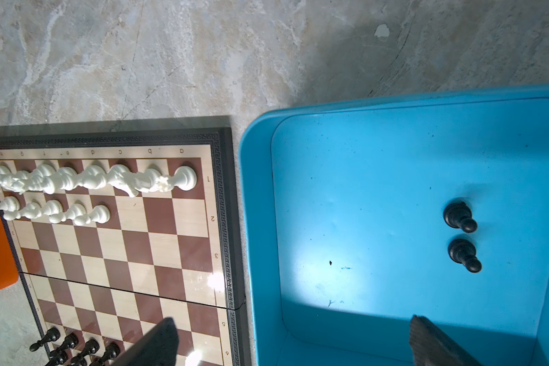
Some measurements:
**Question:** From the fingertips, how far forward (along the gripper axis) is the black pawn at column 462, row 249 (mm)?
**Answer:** 59

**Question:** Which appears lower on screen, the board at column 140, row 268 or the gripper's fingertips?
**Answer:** the gripper's fingertips

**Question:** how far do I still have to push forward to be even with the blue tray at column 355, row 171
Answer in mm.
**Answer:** 94

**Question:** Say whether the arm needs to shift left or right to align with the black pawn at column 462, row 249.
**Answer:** right

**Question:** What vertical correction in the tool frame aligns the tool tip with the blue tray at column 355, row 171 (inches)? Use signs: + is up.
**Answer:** 1.1

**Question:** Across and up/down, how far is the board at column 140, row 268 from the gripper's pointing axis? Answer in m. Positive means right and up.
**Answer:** -0.144, -0.072

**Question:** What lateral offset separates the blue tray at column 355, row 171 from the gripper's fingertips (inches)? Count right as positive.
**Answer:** 1.9

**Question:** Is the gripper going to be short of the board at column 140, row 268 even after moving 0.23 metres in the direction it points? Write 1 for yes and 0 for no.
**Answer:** 0

